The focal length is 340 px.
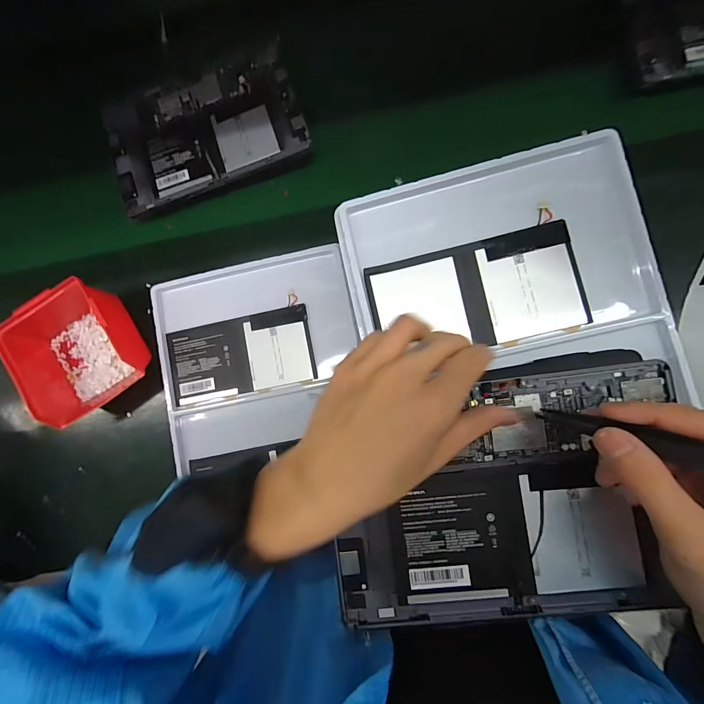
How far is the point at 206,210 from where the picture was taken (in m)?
0.46

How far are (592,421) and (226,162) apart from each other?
18.60 inches

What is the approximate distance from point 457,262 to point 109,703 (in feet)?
1.22

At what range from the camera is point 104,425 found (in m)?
0.44

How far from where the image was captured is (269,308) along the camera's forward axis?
1.368ft

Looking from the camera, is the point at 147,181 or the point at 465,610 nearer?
the point at 465,610

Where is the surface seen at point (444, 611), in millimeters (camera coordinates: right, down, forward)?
(68, 191, 251)

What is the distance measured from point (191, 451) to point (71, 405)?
16.2 cm

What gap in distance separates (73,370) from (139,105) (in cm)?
35.8

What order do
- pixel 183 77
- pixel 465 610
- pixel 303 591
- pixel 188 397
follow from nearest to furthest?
pixel 465 610
pixel 303 591
pixel 188 397
pixel 183 77

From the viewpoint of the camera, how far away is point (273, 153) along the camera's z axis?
1.415 ft

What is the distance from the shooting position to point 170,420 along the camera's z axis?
404 millimetres

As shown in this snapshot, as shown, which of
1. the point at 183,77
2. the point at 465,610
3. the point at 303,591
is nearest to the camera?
the point at 465,610

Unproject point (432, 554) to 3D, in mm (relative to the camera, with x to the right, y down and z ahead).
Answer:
(59, 150, 253)

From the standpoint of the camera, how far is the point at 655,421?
0.18 metres

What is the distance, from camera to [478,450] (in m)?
0.26

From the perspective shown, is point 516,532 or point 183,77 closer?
point 516,532

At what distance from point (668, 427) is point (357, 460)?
0.531 ft

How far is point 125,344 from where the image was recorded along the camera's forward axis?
0.39m

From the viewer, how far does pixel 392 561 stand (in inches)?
10.08

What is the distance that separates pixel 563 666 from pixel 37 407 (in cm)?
52.6

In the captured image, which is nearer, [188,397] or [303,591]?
[303,591]

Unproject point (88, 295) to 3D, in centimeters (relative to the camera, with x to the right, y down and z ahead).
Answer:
(-29.2, -6.3, 37.8)
